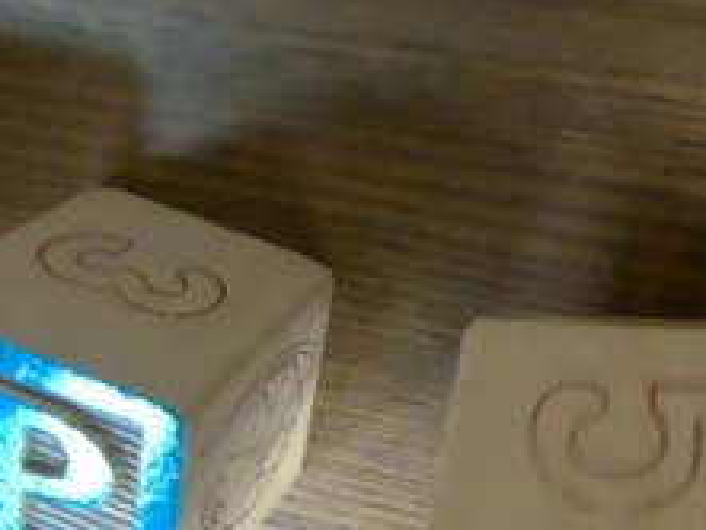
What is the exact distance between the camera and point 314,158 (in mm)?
112

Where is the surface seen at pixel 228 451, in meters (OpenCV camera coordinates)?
(-0.011, 0.018, 0.102)

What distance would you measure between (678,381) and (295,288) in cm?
4.2

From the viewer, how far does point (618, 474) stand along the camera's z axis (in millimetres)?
81

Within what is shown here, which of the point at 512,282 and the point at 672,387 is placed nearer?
the point at 672,387

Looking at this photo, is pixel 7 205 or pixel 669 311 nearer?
pixel 669 311

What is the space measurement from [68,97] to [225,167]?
0.020 meters

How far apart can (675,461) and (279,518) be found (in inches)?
2.61

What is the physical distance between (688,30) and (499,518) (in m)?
0.047

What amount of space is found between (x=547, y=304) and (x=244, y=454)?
1.34 inches

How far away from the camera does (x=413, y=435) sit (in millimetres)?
122

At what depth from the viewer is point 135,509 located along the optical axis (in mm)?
98

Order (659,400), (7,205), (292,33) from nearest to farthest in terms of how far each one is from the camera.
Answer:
(659,400)
(292,33)
(7,205)

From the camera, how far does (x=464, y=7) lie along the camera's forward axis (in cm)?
9.9

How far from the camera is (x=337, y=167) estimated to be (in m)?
0.112

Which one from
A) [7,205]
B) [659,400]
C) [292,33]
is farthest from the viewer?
[7,205]

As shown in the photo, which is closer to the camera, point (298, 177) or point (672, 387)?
point (672, 387)

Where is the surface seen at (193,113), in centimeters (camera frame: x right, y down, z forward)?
(-1.6, -1.6, 11.6)

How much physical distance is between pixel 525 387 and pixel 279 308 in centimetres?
2.9

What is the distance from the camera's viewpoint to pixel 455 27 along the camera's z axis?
100 mm

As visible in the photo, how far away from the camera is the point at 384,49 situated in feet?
0.341

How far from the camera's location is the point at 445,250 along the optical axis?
11.0 centimetres

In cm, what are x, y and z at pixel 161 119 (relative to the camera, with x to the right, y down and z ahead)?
(-2.0, -1.6, 11.8)
